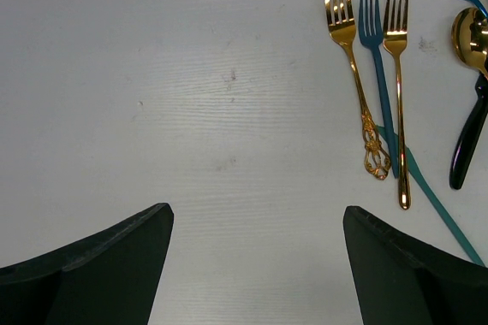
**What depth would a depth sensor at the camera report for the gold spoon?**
About 306mm.

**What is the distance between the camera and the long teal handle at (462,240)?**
About 325mm.

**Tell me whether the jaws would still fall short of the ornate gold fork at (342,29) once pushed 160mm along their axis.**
Yes.

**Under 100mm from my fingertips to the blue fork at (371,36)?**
No.

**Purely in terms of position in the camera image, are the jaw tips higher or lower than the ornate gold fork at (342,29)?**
Lower.

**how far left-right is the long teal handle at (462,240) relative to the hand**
194mm to the right.

